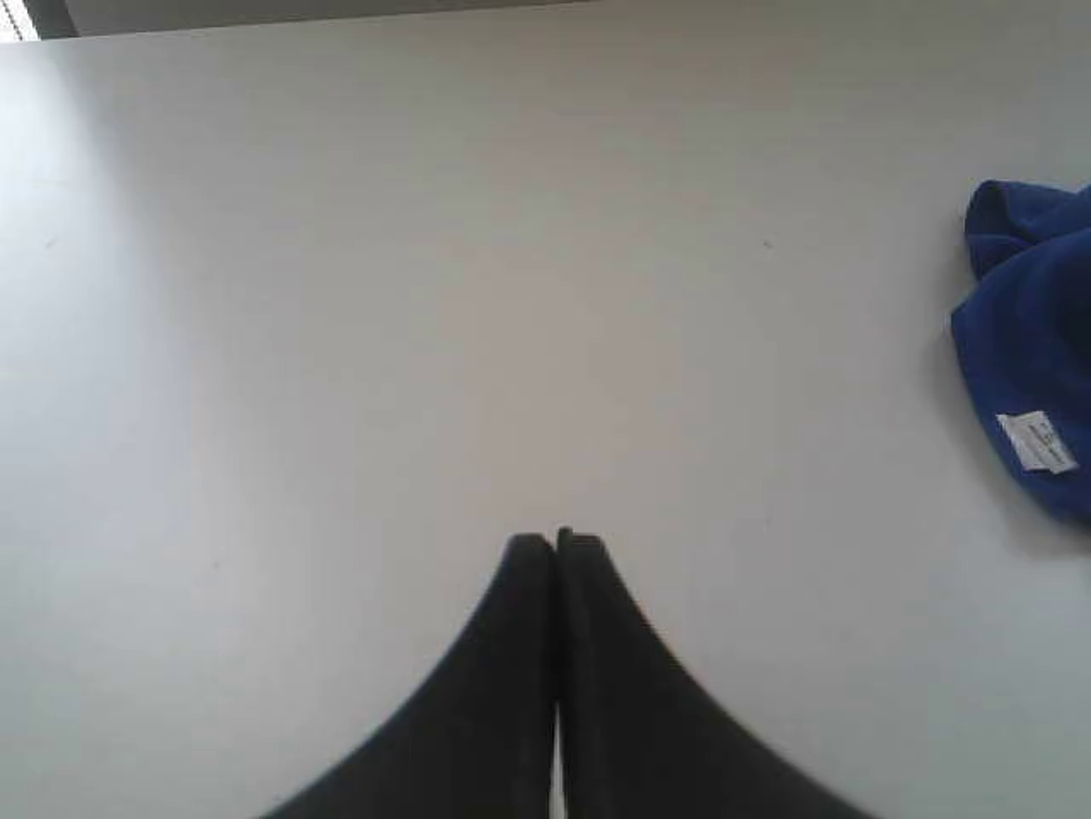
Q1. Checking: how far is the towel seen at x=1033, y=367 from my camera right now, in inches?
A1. That's 12.2 inches.

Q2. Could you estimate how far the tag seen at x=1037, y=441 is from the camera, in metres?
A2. The camera is 0.292 metres from the tag seen at x=1037, y=441.

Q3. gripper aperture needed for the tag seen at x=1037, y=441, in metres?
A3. I'd say 0.016 metres.

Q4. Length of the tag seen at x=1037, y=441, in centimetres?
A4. It measures roughly 2.5 centimetres.

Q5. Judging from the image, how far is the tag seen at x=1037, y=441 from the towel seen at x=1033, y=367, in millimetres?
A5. Estimated: 33 millimetres.

